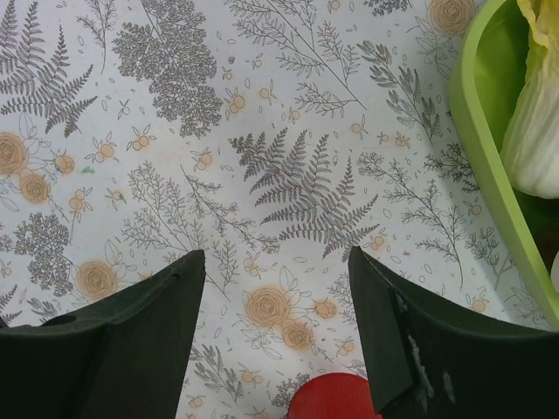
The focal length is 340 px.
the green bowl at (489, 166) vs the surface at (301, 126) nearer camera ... the green bowl at (489, 166)
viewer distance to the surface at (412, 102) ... 30.4 cm
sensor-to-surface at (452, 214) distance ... 31.6 cm
